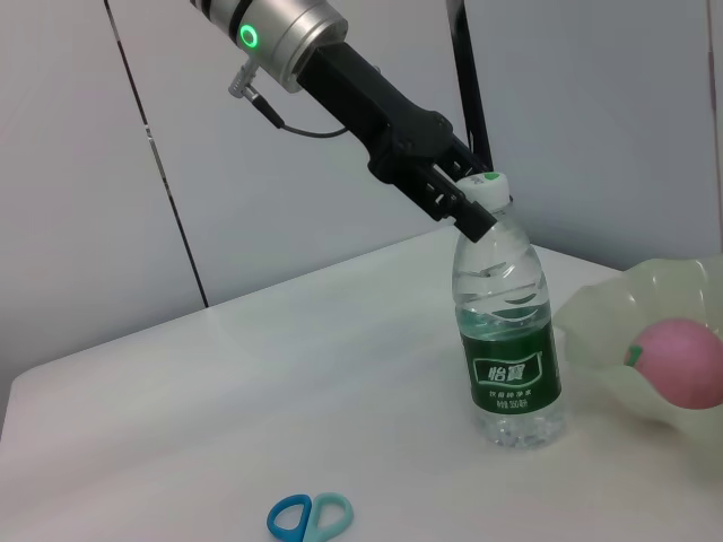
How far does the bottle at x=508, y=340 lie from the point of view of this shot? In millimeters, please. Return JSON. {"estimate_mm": 421}
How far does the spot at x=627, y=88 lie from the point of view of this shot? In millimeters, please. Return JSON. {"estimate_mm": 634}
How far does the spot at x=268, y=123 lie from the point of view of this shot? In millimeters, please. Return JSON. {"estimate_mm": 820}
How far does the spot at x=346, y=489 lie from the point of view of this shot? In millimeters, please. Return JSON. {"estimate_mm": 449}
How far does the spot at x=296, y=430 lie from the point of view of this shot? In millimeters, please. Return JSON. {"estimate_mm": 531}
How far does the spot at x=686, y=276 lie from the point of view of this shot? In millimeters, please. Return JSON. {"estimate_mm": 532}
